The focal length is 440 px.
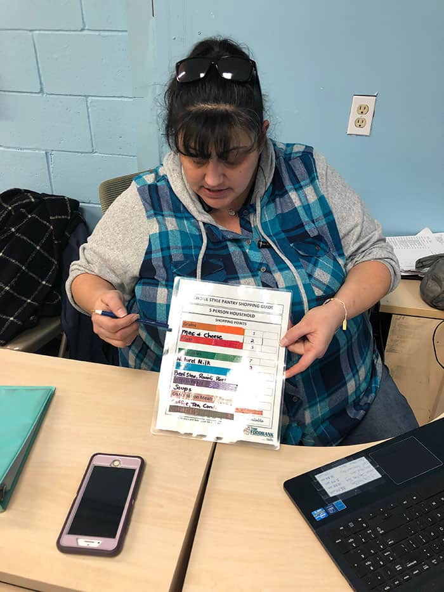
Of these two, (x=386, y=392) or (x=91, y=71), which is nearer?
(x=386, y=392)

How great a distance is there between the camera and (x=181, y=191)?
1006 mm

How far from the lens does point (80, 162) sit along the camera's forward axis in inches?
69.5

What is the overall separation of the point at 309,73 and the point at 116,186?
0.79m

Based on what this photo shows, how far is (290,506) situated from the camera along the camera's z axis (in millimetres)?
691

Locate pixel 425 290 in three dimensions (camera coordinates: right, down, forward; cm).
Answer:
(64, -2, 139)

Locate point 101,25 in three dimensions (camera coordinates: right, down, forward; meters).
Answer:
(-0.41, -0.92, 1.51)

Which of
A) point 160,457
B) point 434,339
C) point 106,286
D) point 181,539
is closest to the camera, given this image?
point 181,539

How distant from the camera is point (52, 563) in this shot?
0.60 meters

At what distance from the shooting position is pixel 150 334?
3.34 feet

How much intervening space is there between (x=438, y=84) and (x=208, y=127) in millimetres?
1087

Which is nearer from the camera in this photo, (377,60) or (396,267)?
(396,267)

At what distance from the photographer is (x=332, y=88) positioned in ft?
5.18

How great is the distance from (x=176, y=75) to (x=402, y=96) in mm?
997

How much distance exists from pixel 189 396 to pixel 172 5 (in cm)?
137

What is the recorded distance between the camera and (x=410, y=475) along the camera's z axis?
28.1 inches

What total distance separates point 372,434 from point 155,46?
1.43 metres

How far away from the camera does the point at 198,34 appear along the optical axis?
5.11 feet

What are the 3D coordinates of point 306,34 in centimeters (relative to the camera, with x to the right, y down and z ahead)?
(29, -89, 151)

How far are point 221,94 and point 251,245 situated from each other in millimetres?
318

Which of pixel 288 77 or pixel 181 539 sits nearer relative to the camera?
pixel 181 539

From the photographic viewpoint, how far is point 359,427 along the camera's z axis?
1.09m

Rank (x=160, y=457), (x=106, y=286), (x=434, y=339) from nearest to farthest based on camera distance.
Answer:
(x=160, y=457) < (x=106, y=286) < (x=434, y=339)
